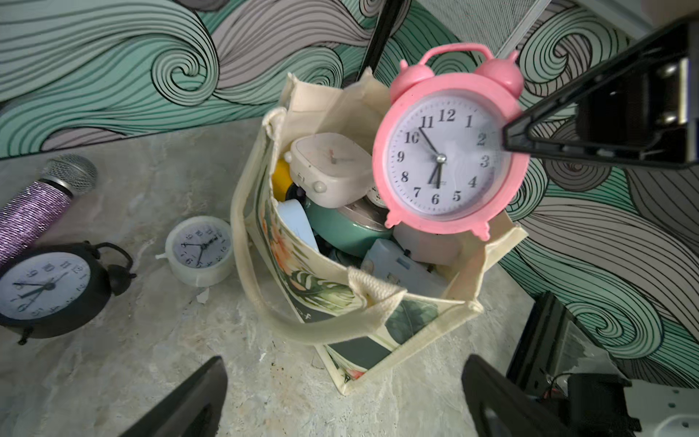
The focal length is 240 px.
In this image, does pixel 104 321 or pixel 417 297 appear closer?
pixel 417 297

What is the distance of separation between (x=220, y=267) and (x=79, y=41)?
1.149 ft

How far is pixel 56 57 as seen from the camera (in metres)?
0.332

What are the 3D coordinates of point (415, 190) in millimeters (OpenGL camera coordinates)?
(57, 25, -200)

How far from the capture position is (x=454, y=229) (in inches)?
7.47

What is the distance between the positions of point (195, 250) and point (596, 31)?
72.1 cm

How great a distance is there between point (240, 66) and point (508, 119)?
0.520m

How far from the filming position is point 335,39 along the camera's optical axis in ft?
1.941

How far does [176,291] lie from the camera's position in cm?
33.0

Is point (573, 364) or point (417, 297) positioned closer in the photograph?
point (417, 297)

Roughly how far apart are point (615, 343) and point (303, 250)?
0.783m

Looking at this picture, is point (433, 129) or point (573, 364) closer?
point (433, 129)

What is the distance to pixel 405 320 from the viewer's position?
195 mm

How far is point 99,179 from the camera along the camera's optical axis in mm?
372

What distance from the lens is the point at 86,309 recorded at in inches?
10.86

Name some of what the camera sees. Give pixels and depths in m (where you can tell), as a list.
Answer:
- bag (427, 341): 0.196 m
- black clock (46, 287)

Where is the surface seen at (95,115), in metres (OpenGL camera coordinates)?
(-0.408, 0.166, -0.401)

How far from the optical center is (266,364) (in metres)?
0.321
